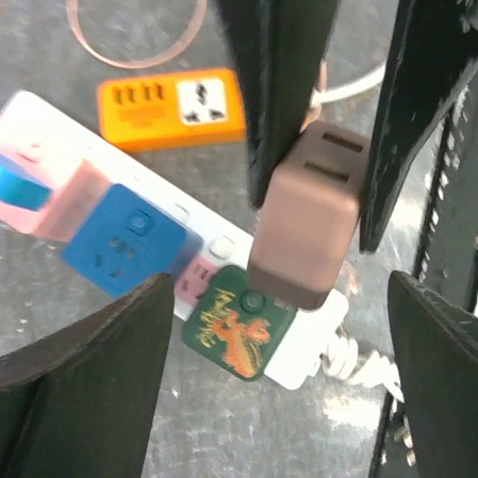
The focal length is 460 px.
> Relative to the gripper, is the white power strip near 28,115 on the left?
Yes.
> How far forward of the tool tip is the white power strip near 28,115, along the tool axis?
207 millimetres.
